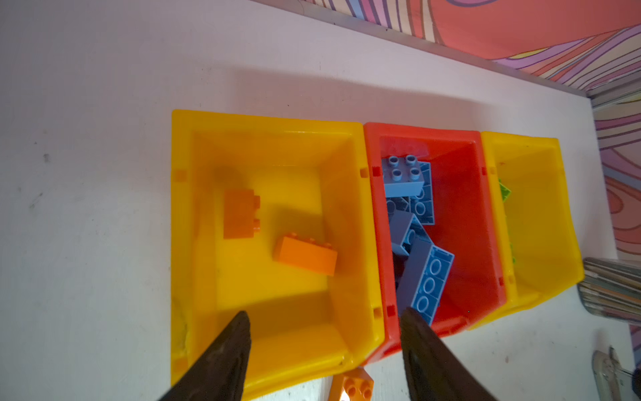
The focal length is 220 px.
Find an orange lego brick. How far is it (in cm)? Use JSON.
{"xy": [297, 252], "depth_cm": 17.6}
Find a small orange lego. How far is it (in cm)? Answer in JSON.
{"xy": [352, 382], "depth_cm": 19.7}
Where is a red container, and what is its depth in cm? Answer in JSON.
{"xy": [461, 231], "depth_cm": 21.2}
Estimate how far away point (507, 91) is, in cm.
35.4
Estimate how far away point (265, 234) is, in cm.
20.2
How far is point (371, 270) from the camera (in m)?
0.15
